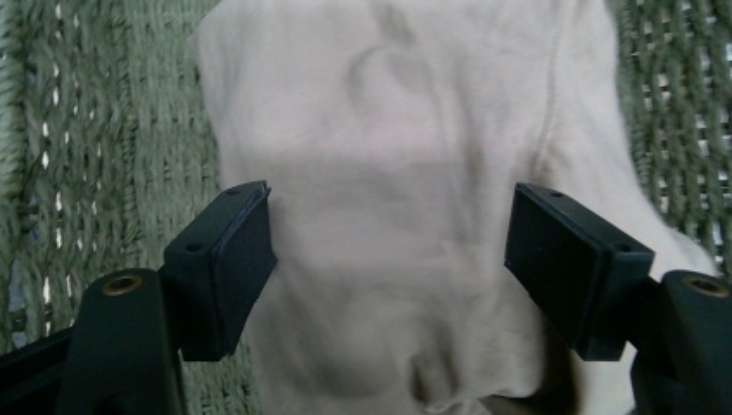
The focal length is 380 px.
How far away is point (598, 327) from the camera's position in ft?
0.246

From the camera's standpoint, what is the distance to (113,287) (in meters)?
0.068

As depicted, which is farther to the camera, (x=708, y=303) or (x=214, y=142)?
(x=214, y=142)

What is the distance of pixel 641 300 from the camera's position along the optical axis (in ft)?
0.237

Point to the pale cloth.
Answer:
(389, 173)

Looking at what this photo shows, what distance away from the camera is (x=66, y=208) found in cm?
12.0

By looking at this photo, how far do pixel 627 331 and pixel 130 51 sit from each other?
20.2 centimetres

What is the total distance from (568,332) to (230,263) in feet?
0.242

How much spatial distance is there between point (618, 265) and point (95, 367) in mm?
89

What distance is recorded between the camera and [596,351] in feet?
0.251

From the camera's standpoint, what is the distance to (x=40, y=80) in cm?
11.1

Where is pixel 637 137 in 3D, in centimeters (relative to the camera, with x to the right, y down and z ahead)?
(13.7, -3.5, 18.6)

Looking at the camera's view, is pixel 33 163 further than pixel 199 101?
No

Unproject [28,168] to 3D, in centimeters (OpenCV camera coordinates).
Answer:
(-9.4, -1.1, 10.4)

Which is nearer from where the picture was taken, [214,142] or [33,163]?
[33,163]

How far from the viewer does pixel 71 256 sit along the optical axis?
0.398 ft

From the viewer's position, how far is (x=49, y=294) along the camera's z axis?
0.110 metres
